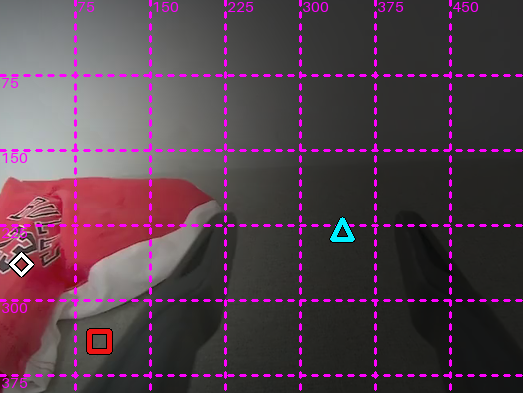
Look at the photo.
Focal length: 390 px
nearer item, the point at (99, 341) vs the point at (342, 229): The point at (99, 341).
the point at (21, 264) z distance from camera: 29 cm.
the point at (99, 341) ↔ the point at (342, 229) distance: 20 cm.
